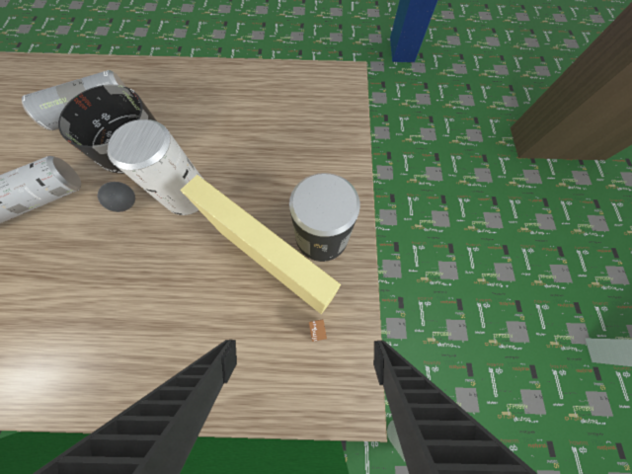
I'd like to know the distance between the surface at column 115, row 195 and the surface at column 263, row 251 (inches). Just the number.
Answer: 10.2
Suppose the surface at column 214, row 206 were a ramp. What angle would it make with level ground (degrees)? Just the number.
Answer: 0
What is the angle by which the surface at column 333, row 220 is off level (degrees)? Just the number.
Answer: 0
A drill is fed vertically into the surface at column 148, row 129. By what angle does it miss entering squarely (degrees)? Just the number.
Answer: 0
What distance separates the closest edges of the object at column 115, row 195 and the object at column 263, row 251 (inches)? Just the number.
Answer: 5.2
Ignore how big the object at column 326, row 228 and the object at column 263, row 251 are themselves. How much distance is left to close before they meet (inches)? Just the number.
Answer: 1.0
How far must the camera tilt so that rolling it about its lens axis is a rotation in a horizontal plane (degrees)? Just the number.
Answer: 20
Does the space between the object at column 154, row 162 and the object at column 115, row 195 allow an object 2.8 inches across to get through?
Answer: Nope.
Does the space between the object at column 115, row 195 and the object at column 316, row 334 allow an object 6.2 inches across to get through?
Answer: Yep.
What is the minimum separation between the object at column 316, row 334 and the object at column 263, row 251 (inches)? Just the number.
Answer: 0.3
